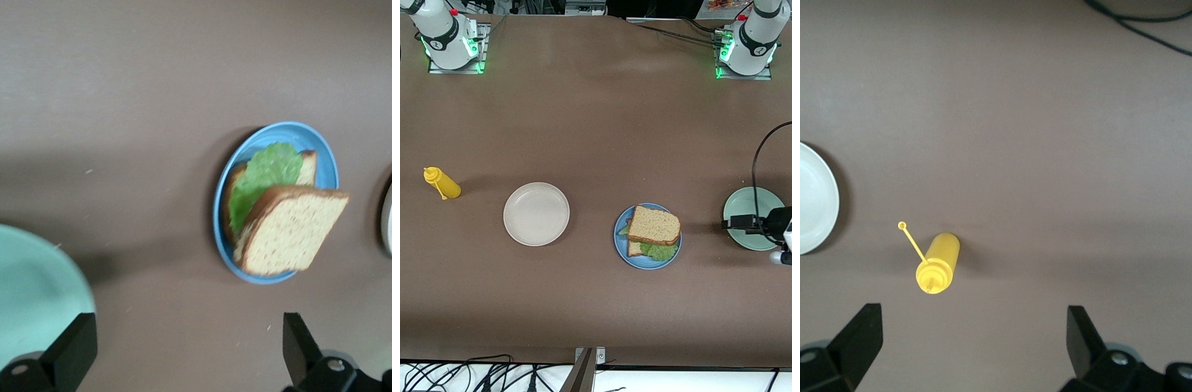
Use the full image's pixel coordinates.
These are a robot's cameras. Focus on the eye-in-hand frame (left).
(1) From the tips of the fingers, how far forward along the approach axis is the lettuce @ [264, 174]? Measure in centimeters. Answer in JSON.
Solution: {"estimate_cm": 19.6}
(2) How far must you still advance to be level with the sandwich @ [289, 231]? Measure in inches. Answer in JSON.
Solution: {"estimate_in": 7.3}
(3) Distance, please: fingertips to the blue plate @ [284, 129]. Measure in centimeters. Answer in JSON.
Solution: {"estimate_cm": 28.1}
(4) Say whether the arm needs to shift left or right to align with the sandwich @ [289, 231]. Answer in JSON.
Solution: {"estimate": "right"}
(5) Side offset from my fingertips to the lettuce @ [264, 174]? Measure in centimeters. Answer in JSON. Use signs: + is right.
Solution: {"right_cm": 6.9}
